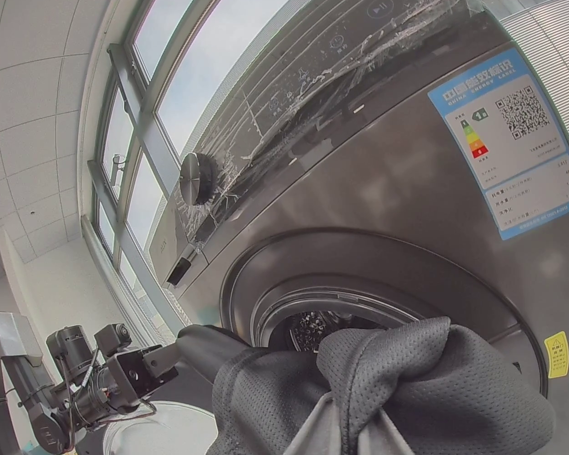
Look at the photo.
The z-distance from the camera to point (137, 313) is 123.7 inches.
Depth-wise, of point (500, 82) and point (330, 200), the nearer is point (500, 82).
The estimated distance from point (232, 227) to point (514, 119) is 10.6 inches.
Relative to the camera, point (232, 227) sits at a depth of 10.6 inches.
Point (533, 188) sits 3.8 inches from the camera.
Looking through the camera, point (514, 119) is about 3.8 inches away.
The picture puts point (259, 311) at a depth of 12.2 inches.
